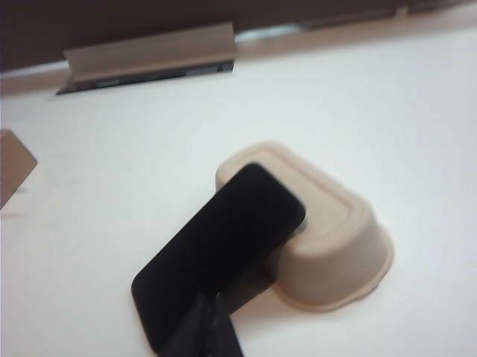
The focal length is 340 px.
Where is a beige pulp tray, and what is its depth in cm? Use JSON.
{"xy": [337, 258], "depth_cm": 25.1}
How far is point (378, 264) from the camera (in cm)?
27.6
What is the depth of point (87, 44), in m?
0.728
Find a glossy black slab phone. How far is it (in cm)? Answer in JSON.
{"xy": [249, 219], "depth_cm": 27.3}
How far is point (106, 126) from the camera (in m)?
0.562
